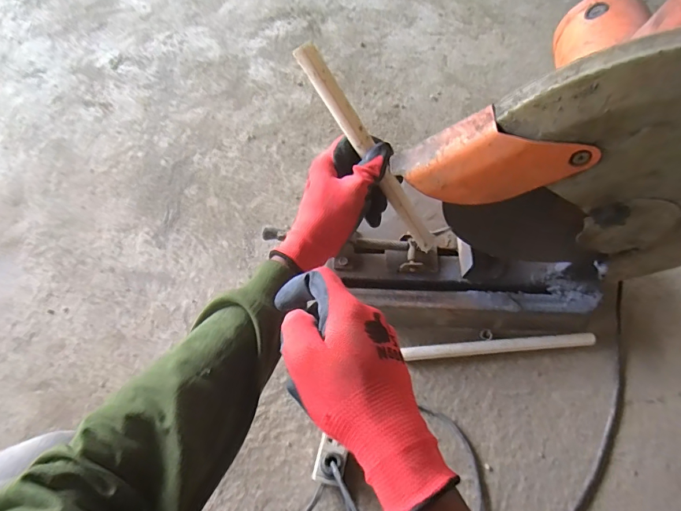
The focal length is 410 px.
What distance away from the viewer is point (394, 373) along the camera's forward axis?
26.6cm

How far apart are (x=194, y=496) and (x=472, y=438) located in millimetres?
470

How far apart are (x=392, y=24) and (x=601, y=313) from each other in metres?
0.86

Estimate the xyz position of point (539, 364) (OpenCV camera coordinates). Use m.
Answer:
(0.338, 0.184, 0.668)

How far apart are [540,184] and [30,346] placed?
0.84m

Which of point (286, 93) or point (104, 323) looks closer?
point (104, 323)

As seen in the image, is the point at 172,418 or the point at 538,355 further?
the point at 538,355

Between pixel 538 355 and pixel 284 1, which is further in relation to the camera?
pixel 284 1

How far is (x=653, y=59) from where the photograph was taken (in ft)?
0.79

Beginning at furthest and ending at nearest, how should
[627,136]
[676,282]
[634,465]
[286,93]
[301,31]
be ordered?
[301,31], [286,93], [676,282], [634,465], [627,136]

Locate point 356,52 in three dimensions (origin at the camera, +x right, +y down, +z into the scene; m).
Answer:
(0.041, -0.509, 1.016)

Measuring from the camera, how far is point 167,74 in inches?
40.38

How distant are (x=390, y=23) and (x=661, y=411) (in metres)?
1.04

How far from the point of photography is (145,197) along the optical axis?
34.03 inches

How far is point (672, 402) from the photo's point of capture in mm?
636

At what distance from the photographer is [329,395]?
24.5 centimetres

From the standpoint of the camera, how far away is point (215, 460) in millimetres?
307

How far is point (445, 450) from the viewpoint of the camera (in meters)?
0.63

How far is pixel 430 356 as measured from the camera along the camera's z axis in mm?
676

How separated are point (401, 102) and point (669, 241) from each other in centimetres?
66.8

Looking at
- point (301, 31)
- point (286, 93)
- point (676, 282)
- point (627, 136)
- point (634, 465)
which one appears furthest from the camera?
point (301, 31)

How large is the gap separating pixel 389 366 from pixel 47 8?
1.41m

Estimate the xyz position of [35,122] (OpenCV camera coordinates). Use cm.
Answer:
(-69.1, -30.2, 96.7)
